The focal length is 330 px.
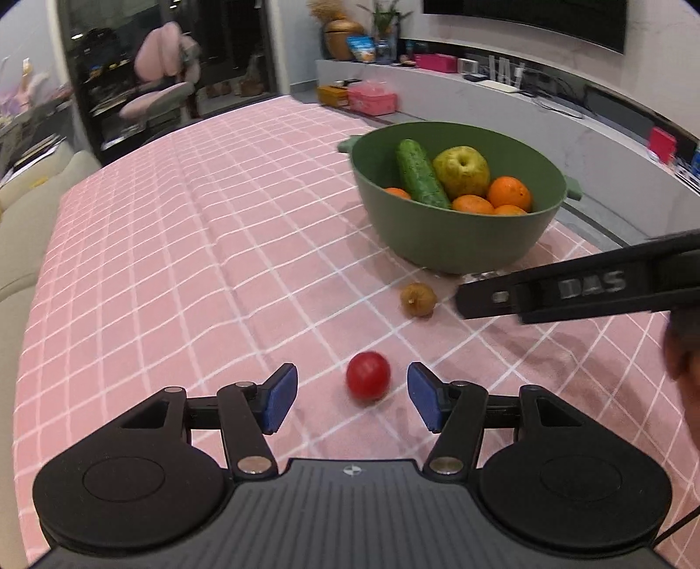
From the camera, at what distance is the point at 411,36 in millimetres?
1642

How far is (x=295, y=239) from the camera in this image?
30.5cm

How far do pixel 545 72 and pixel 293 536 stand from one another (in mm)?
1858

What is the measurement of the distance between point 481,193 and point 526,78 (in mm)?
1530

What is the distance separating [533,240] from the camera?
0.218m

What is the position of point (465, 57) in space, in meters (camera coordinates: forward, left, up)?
(1.462, -0.664, 1.383)

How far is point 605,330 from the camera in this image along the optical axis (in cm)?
20.9

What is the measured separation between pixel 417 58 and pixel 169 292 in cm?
207.3

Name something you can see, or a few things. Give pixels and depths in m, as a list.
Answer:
- pink tablecloth [175, 245]: 0.315 m

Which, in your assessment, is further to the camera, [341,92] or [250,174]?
[341,92]

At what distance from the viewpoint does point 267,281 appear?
0.268 metres

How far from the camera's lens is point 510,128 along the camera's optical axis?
1279 mm

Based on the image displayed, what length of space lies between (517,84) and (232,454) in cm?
181.5

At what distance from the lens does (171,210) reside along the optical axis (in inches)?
14.60

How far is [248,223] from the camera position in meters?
0.330

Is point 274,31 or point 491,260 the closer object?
point 491,260

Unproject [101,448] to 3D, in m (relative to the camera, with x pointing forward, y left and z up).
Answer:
(0.052, 0.058, -0.036)

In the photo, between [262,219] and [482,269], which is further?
[262,219]
